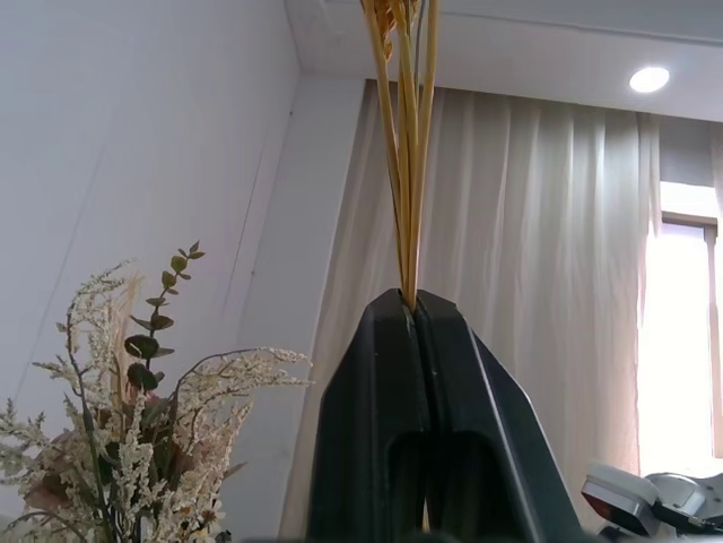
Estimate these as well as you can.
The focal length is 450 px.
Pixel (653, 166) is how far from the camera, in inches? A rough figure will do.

In camera coordinates, pixel (653, 166) has a depth of 63 inches.

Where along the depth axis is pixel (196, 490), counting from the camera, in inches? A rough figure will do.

In this image, the depth of pixel (196, 490) is roughly 9 inches.

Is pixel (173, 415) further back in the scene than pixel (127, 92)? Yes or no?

No

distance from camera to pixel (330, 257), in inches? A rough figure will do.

In this image, the depth of pixel (330, 257) is roughly 58 inches.

